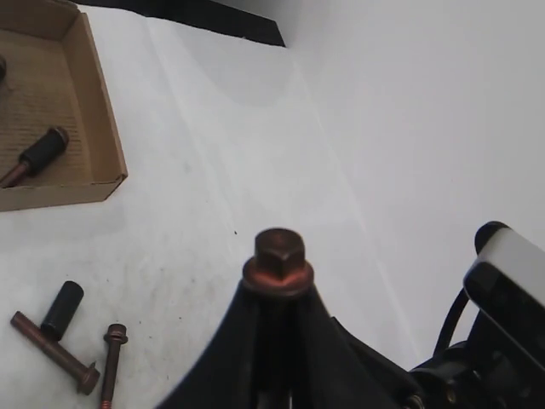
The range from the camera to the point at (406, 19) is fifty-seven centimetres.
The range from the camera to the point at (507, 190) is fifty centimetres.
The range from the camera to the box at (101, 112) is thirty-six centimetres.
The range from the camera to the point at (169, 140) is forty-five centimetres.
